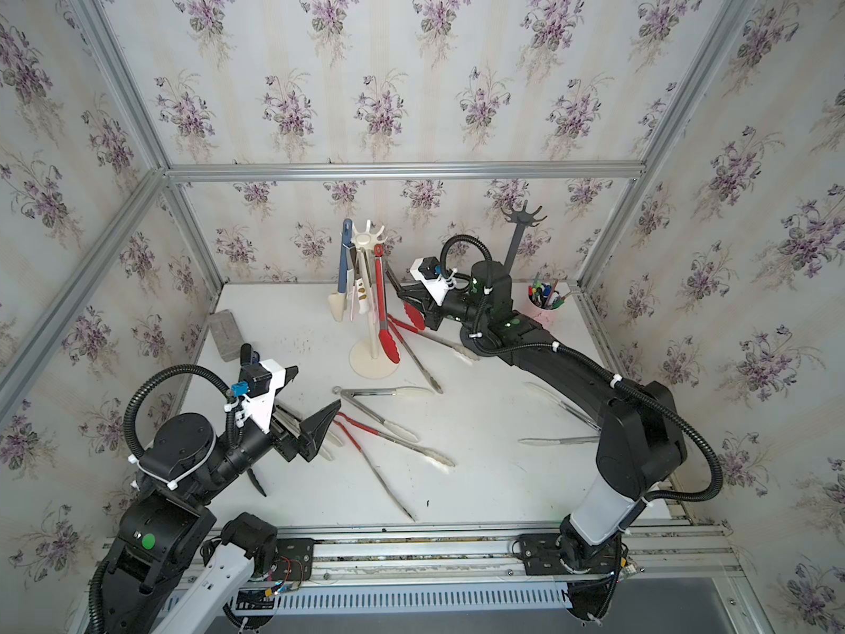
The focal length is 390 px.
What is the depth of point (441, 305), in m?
0.72
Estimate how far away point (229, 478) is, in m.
0.48
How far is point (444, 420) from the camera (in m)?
0.94
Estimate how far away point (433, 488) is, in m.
0.83
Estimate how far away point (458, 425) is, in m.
0.92
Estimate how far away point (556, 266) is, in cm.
125.1
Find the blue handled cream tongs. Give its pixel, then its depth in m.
(335, 303), 0.867 m
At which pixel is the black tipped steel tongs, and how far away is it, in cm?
(252, 474), 82.6 cm
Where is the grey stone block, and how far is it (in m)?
(228, 339), 1.051 m
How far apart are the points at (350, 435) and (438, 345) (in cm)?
34.6
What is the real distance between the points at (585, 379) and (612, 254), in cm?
79.5
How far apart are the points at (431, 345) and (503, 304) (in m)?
0.44
